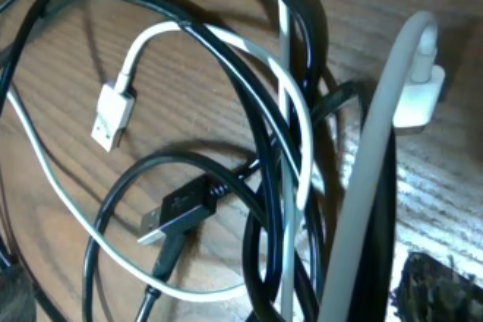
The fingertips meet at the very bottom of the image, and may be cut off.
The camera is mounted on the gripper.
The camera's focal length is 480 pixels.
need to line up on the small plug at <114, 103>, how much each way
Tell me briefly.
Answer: Translate 36 mm left and 6 mm up.
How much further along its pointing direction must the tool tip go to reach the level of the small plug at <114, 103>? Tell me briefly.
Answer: Close to 106 mm.
